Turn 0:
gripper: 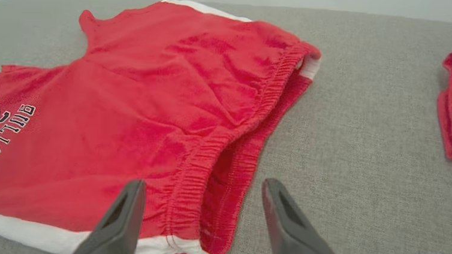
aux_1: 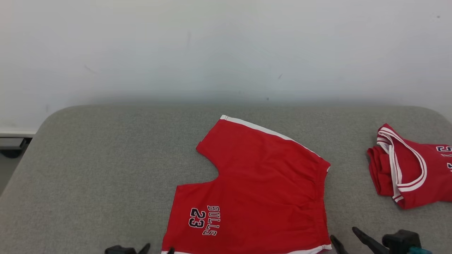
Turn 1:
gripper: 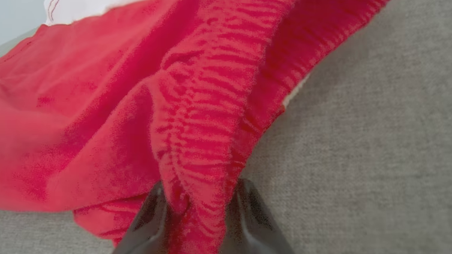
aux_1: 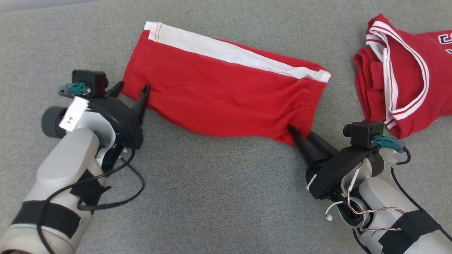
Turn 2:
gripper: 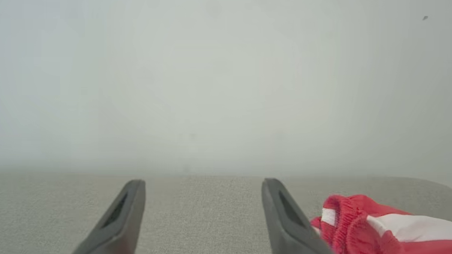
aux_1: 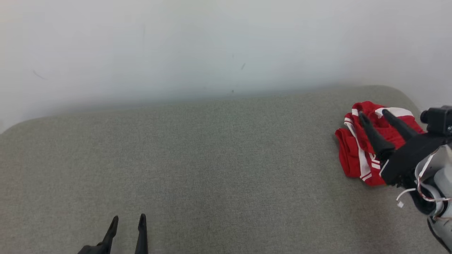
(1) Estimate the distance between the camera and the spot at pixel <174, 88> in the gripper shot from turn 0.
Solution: Roughly 24.2 centimeters.
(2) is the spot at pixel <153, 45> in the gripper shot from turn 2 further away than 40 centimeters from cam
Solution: Yes.
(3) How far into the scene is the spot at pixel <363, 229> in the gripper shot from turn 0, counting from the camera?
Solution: Roughly 17.6 centimeters.
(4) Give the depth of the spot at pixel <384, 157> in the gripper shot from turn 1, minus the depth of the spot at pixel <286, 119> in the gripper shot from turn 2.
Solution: -46.1 centimeters.
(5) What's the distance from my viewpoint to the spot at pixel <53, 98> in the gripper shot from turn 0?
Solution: Roughly 26.7 centimeters.
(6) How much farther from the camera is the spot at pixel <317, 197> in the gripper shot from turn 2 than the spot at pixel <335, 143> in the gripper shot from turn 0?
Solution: 18.5 centimeters.
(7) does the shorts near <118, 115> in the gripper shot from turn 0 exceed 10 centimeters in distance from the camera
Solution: Yes.
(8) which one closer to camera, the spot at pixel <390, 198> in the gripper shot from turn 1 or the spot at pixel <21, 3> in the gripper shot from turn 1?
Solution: The spot at pixel <390, 198> in the gripper shot from turn 1.
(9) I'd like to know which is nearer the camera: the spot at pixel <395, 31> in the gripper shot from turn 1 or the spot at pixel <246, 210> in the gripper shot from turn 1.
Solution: The spot at pixel <246, 210> in the gripper shot from turn 1.
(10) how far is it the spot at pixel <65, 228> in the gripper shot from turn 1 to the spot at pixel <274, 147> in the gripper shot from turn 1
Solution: Roughly 9.5 centimeters.
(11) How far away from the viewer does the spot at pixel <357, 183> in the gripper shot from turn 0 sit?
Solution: Roughly 19.6 centimeters.
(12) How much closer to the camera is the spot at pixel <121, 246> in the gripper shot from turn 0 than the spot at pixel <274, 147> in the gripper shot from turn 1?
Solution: 2.5 centimeters.
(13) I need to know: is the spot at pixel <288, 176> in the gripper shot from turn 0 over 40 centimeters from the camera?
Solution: No.
